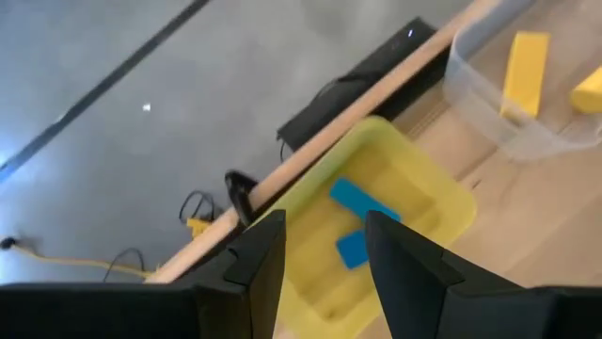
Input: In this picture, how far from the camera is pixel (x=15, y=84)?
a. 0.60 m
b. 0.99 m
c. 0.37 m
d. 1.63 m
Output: d
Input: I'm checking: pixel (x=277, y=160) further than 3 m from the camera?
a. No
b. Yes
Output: a
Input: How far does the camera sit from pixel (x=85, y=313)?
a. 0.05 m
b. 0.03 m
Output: b
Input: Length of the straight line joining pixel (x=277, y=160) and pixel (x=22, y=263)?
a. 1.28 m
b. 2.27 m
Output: a
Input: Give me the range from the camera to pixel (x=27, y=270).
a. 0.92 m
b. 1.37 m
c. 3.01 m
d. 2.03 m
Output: b
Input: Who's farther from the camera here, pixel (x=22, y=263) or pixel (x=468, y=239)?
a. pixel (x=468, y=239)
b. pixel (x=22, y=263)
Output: b
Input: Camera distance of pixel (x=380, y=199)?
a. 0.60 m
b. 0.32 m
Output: b
